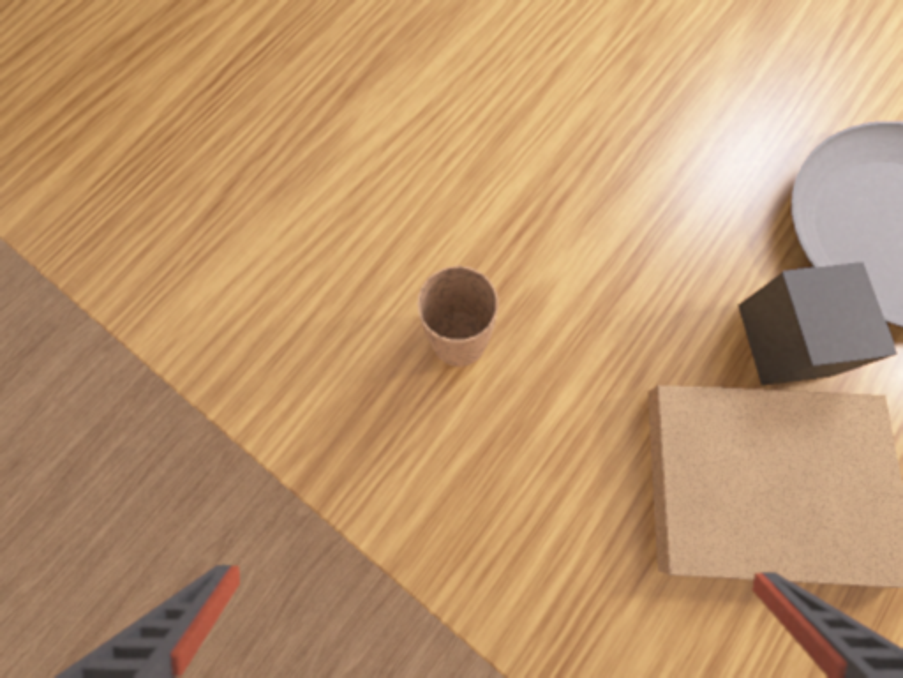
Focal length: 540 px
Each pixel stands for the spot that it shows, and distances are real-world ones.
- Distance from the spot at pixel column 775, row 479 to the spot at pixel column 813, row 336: 9 centimetres
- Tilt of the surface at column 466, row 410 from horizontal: 0 degrees
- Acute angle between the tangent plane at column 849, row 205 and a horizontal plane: 0 degrees
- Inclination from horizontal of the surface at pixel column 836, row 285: 0 degrees
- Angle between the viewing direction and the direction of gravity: 17 degrees
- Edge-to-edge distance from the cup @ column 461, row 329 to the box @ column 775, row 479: 12 centimetres
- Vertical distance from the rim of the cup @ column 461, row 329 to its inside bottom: 7 centimetres
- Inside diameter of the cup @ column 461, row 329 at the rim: 5 centimetres
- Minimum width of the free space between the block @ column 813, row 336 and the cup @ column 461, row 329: 18 centimetres
